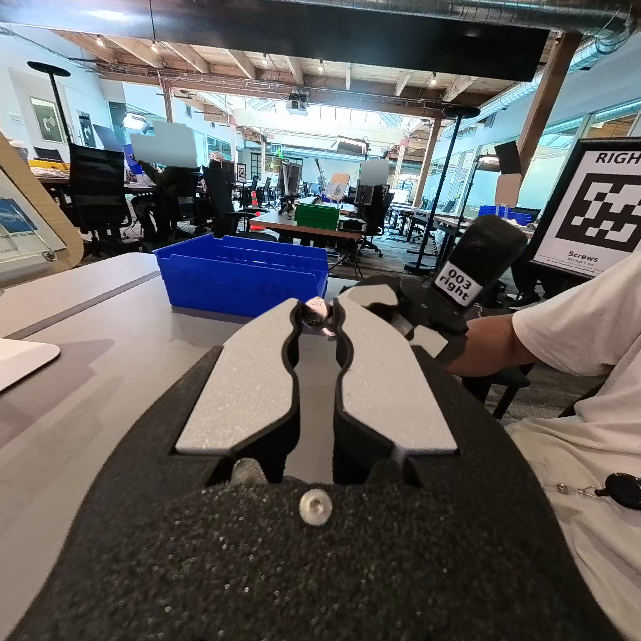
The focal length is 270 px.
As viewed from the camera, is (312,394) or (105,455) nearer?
(105,455)

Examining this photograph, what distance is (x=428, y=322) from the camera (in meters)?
0.235

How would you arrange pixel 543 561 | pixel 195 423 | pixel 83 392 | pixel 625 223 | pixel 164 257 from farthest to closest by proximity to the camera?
pixel 625 223
pixel 164 257
pixel 83 392
pixel 195 423
pixel 543 561

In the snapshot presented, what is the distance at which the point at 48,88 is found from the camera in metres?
4.911

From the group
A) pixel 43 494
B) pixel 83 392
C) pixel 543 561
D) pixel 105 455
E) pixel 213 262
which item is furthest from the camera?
pixel 213 262

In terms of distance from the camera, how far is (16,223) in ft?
0.948

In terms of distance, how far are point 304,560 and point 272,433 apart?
28mm

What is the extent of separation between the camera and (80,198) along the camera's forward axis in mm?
2283

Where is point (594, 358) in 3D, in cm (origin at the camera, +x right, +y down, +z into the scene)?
(37.4, 5.2, 36.7)

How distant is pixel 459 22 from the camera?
9.712 feet

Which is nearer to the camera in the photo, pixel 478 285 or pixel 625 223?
pixel 478 285

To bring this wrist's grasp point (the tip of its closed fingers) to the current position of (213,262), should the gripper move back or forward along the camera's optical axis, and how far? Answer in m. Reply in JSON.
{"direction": "forward", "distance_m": 0.304}

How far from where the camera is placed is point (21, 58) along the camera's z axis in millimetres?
4613

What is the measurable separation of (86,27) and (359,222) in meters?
4.844

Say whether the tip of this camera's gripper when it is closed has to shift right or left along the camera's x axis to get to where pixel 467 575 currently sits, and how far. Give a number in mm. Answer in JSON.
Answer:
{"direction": "right", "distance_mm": 24}

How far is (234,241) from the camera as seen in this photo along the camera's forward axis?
0.640 metres

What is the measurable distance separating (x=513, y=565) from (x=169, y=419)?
7.5cm

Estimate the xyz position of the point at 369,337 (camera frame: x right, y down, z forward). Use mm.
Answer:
(18, 6, 99)

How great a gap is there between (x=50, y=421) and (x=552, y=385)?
2323mm

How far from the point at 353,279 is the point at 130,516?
3.208 meters

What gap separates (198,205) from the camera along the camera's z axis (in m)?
4.090

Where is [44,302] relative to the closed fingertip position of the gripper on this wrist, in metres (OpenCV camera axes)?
(-0.476, -0.021, 0.322)

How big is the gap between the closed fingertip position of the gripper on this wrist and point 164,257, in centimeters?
45.1

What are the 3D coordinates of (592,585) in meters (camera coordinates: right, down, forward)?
(0.250, 0.244, 0.247)

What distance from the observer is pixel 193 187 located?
3.498 metres

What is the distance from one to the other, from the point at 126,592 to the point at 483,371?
50.2 centimetres

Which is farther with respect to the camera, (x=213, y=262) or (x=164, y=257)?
(x=164, y=257)
